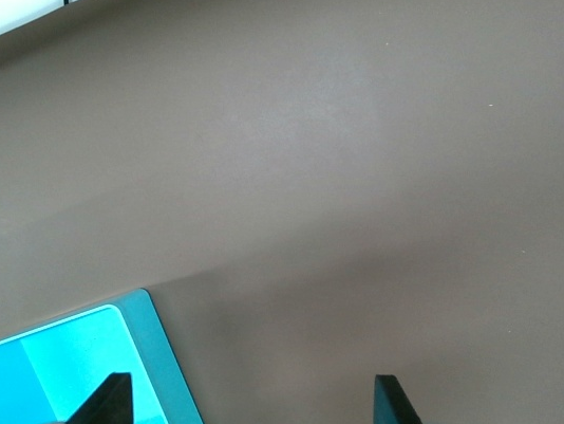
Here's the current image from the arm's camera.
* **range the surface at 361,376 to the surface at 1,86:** 66 centimetres
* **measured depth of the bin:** 55 centimetres
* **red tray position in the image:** Not in view
